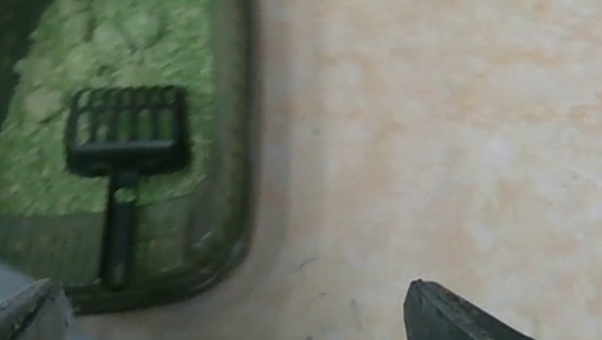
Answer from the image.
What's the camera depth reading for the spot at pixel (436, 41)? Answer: 577 millimetres.
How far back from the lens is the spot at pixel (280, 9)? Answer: 619 millimetres.
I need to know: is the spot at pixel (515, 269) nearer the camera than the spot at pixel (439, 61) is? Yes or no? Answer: Yes.
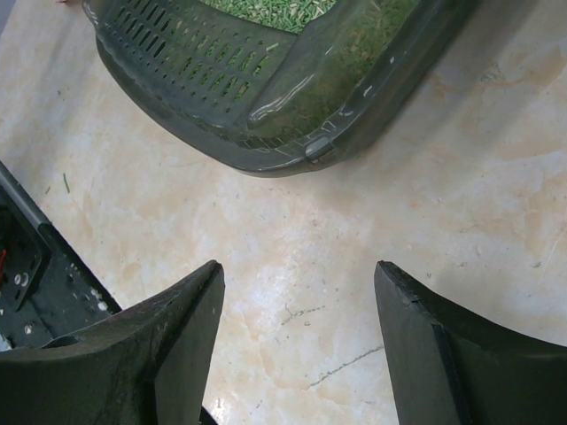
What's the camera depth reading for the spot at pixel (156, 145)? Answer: 338 millimetres.
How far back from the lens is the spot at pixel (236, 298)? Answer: 262 millimetres.
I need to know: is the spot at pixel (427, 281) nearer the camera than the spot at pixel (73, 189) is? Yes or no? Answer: Yes.
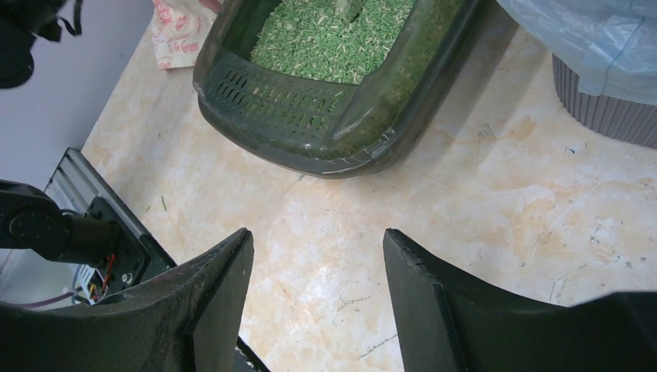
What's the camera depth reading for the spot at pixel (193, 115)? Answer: 468 millimetres.
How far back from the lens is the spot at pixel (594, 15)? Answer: 91 millimetres.
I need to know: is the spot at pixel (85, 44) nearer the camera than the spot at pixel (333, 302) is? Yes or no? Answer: No.
